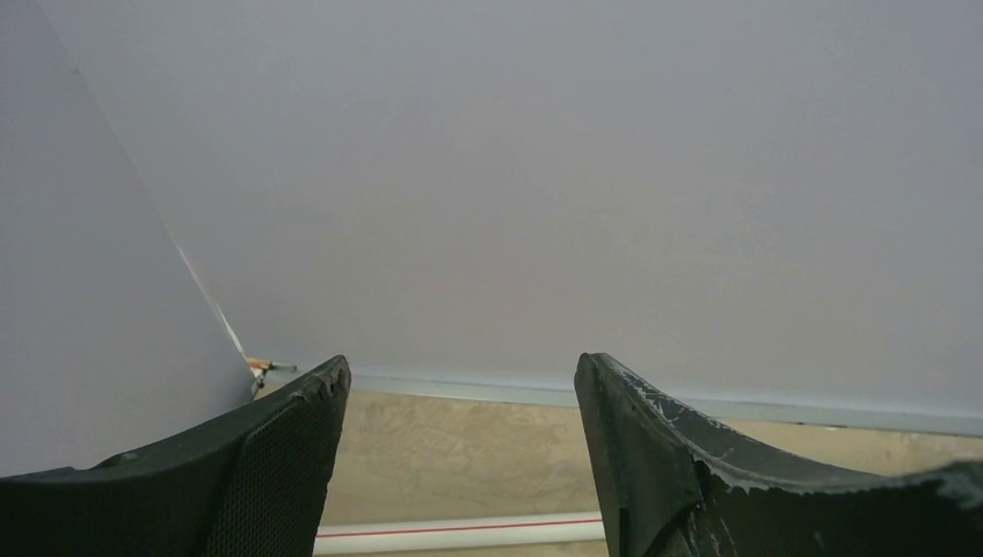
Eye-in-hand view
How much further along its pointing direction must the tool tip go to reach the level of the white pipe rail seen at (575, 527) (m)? 0.073 metres
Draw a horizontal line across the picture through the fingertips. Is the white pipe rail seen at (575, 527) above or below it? Below
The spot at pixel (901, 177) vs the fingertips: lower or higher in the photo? Higher
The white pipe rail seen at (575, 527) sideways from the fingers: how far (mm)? Right 85 millimetres
